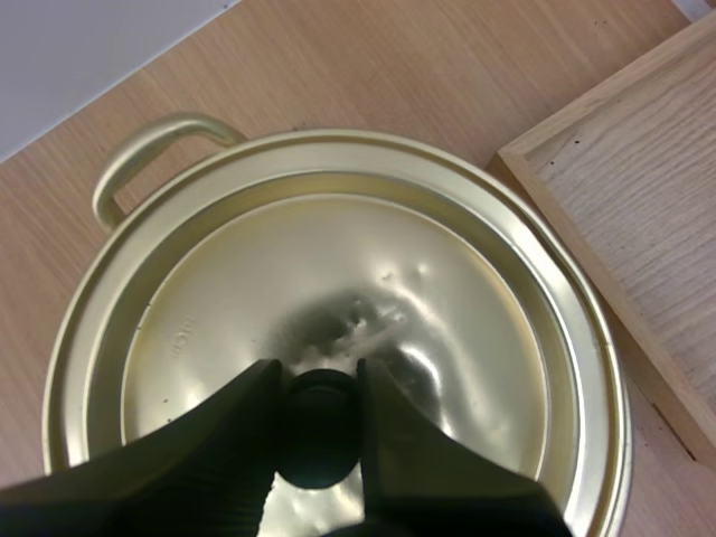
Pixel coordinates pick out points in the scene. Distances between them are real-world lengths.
[request] I want to know how far the spot at x=323, y=113 is from the spot at x=644, y=365. Use a full sentence.
[reply] The spot at x=644, y=365 lies at a distance from the spot at x=323, y=113 of about 19 centimetres.
[request] What's the range from the camera to the spot at x=229, y=53? Use a full sentence.
[reply] Looking through the camera, the spot at x=229, y=53 is about 23 centimetres away.
[request] Please compute the straight-line distance between the spot at x=508, y=261 and the spot at x=0, y=347. Use a full sentence.
[reply] Measured in 3D, the distance from the spot at x=508, y=261 to the spot at x=0, y=347 is 25 centimetres.
